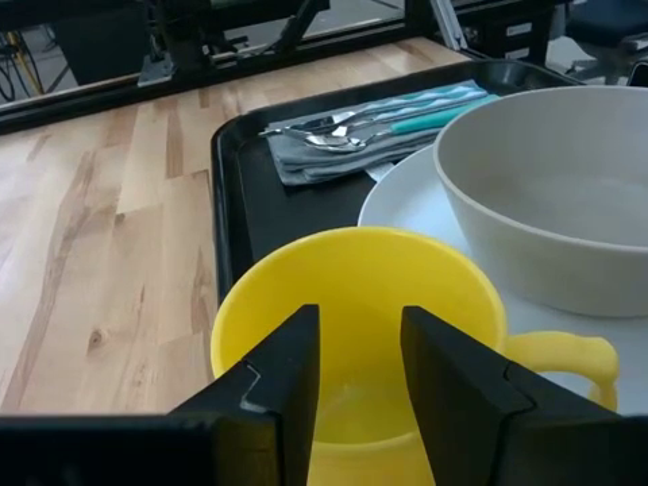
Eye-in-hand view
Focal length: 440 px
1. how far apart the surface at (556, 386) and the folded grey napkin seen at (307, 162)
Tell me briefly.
About 34.4cm apart.
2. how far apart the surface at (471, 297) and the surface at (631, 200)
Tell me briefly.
About 19.3cm apart.
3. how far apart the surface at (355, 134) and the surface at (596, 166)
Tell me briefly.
About 20.6cm apart.
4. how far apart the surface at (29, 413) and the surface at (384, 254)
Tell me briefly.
About 21.3cm apart.
